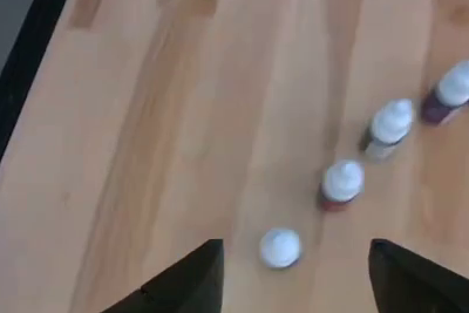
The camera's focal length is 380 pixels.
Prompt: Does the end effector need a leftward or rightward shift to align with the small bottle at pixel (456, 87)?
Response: right

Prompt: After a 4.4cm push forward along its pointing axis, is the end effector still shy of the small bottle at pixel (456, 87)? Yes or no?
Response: yes

